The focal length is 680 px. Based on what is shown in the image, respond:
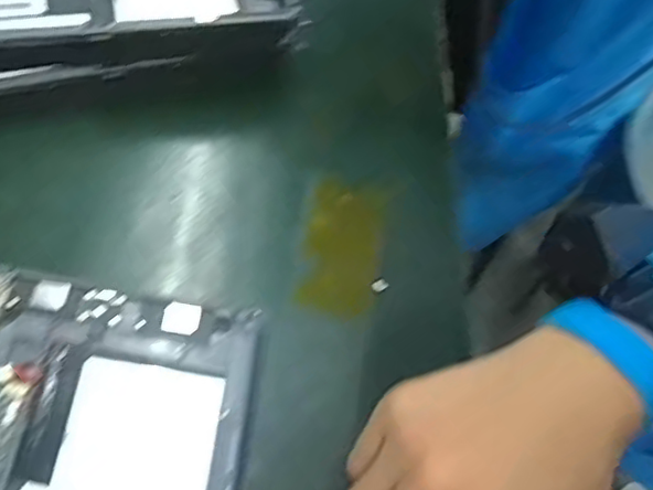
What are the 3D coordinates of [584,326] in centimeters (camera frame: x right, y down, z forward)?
(10.7, 3.5, 31.0)

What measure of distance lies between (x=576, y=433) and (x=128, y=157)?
29.8cm

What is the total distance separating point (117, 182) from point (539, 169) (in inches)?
22.49

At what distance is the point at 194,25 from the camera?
0.416m

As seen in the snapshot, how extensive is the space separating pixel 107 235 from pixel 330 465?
198mm

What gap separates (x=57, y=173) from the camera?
41.5cm

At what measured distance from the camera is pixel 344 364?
389 millimetres

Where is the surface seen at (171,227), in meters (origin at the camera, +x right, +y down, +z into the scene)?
(-0.103, -0.011, 0.438)

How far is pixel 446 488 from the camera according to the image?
0.885ft

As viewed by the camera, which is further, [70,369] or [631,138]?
[631,138]

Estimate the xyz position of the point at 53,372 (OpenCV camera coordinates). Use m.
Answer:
(-0.139, 0.065, 0.332)

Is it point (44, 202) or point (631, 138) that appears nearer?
point (44, 202)

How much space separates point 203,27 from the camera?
420 millimetres

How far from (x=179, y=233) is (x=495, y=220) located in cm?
57.6

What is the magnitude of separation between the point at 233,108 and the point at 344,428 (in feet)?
0.703

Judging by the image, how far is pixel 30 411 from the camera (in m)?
0.319

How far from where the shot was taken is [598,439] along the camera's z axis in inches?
11.50

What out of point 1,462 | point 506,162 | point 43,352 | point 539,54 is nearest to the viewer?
point 1,462

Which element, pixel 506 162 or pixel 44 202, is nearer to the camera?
pixel 44 202

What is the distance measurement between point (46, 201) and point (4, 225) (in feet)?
0.097

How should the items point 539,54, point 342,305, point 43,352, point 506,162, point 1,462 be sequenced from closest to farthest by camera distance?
point 1,462 → point 43,352 → point 342,305 → point 539,54 → point 506,162

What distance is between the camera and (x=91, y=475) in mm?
389

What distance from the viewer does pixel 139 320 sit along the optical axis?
1.159ft
